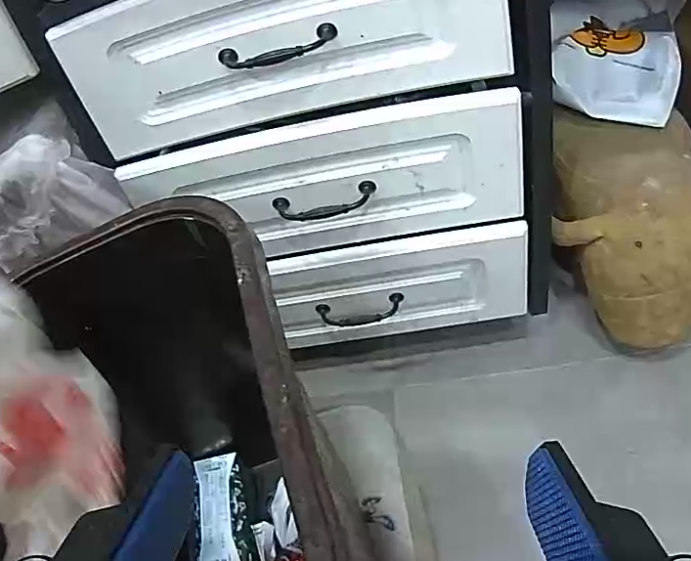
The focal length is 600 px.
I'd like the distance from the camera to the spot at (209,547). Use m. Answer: 0.468 meters, roughly.
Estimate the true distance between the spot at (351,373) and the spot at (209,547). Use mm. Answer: Around 446 millimeters.
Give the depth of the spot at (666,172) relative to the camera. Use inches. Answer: Roughly 27.2 inches from the viewpoint.
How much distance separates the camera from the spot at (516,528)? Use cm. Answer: I'd say 67.9 centimeters.
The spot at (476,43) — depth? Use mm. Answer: About 524 millimeters.
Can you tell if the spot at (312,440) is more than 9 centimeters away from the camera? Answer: yes
